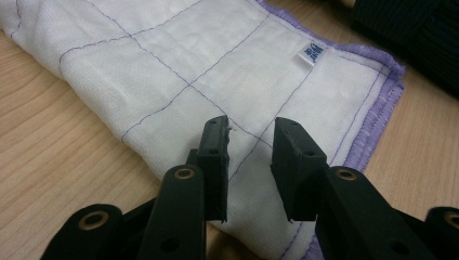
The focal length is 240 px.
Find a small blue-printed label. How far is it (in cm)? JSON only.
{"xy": [311, 52], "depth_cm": 15.5}
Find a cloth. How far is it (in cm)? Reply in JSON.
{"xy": [168, 63], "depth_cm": 13.1}
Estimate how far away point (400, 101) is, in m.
0.15
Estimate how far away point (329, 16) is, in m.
0.19
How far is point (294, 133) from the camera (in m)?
0.08
